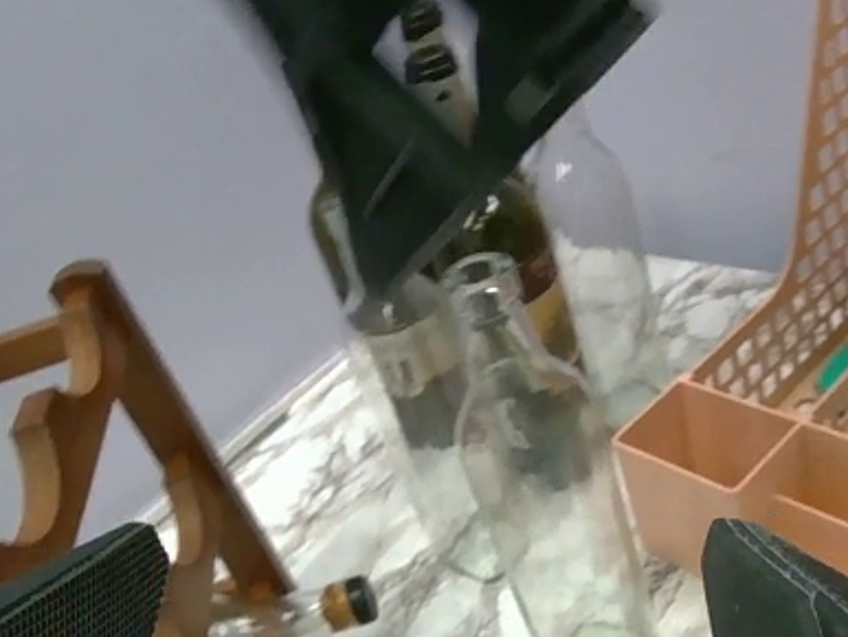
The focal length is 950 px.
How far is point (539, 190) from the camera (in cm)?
58.3
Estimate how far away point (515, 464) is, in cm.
40.2
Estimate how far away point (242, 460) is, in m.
0.786
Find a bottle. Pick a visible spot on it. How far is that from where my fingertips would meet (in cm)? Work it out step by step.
Where the fingertips would meet: at (430, 542), depth ≈ 14.9 cm
Bottle: at (534, 438), depth ≈ 39.5 cm
Ahead = object depth - fingertip depth = 39.5 - 14.9 = 24.6 cm
Right of the fingertips ≈ 3.1 cm
Down from the fingertips ≈ -1.2 cm
Straight-line distance = √(ahead² + right² + down²) = √(24.6² + 3.1² + (-1.2)²) = 24.8 cm
